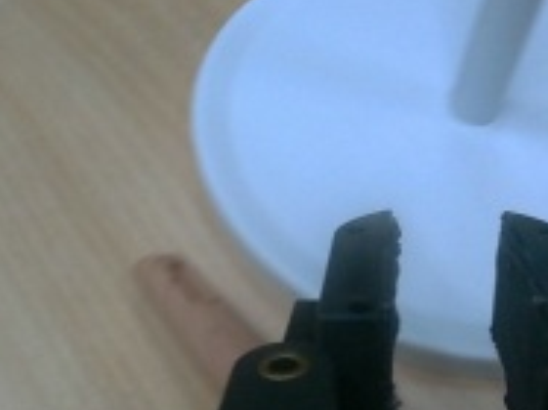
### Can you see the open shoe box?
no

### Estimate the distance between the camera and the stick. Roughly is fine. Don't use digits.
nineteen centimetres

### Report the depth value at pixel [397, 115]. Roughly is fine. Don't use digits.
twenty-four centimetres

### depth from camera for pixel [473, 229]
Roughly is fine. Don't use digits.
twenty-one centimetres

